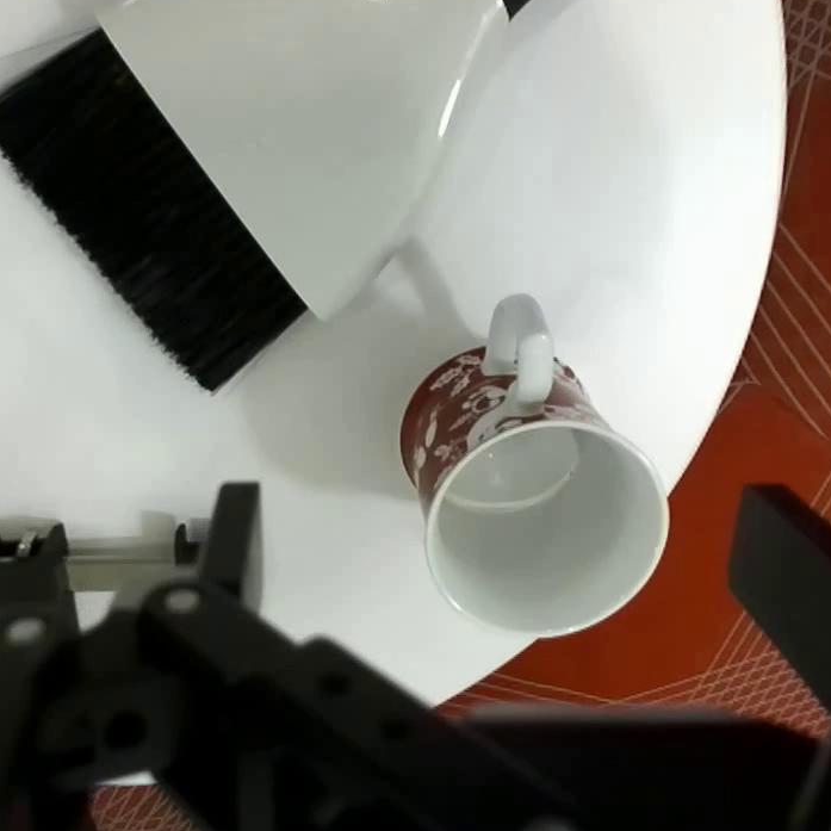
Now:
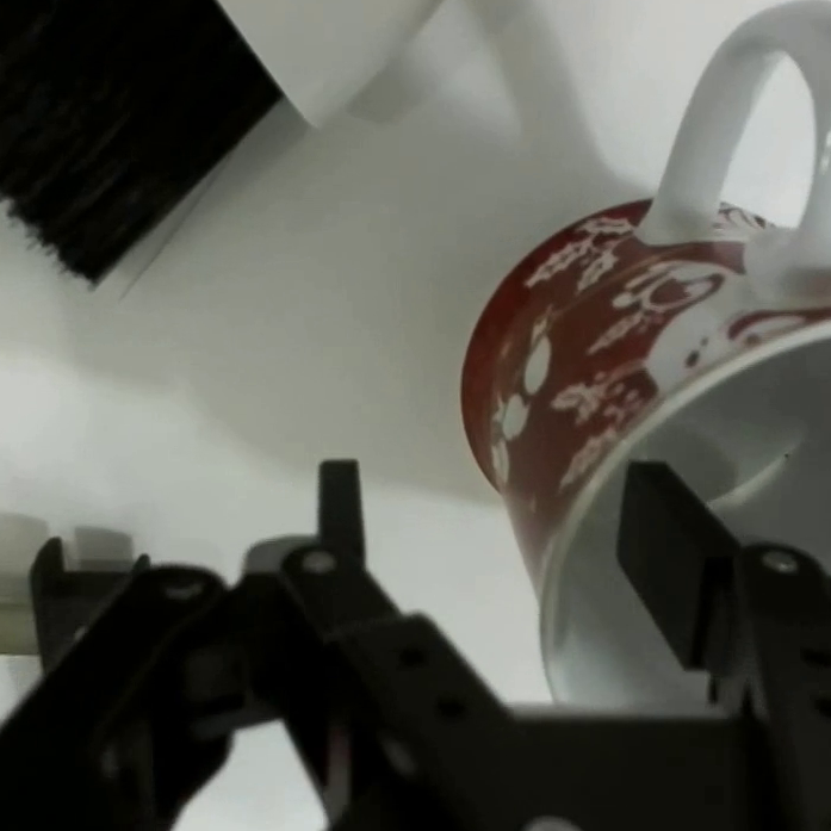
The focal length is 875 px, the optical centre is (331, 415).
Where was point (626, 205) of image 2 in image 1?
[478, 348]
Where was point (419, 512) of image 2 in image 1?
[379, 508]
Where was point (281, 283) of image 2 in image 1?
[305, 388]
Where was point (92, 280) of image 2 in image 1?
[211, 393]
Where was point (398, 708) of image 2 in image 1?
on the gripper
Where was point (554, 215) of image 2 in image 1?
[447, 352]
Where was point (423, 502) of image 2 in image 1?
[382, 502]
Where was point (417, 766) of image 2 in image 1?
on the gripper
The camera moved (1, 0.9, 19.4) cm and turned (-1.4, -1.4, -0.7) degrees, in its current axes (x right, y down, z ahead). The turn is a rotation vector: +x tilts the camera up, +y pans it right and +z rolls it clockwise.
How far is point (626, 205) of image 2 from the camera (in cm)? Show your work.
Match in image 1: (478, 348)
Lens distortion: small
Corrected for the turn = (478, 348) rotated by (1.4, 1.4, 0.7) degrees = (501, 328)
Shift in x = 501 - 626 = -125 px
Pixels from centre = 501 - 331 = 170 px
Depth = (focal length * move right - pixels from centre * move ahead) / shift = (875 * 1 - 170 * 19.4) / (-125) = (875 - 3298) / (-125) = -2423 / (-125) = 19.4 cm
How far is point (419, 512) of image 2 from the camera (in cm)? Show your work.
Match in image 1: (379, 508)
Lens distortion: small
Corrected for the turn = (379, 508) rotated by (1.4, 1.4, 0.7) degrees = (399, 487)
Shift in y = 487 - 512 = -25 px
Pixels from centre = 487 - 415 = 72 px
Depth = (focal length * move down - pixels from centre * move ahead) / shift = (875 * 0.9 - 72 * 19.4) / (-25) = (787.5 - 1396.8) / (-25) = -609.3 / (-25) = 24.4 cm
